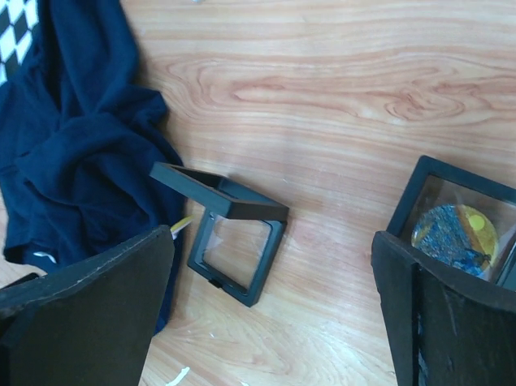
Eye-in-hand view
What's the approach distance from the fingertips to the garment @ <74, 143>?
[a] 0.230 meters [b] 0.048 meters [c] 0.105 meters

c

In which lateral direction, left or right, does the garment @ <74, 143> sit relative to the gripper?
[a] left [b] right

a

